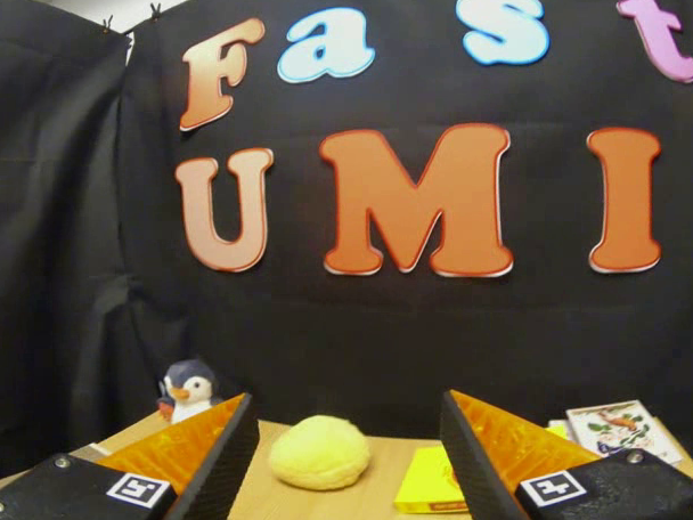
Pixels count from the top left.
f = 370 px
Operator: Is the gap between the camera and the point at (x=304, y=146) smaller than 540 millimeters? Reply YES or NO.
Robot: NO
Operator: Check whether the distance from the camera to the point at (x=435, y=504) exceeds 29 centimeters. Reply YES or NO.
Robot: YES
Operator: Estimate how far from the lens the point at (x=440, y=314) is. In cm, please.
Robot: 69.3
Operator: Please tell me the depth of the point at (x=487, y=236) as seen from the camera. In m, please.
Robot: 0.640
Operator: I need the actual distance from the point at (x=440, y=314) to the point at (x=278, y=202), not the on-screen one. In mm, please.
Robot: 441
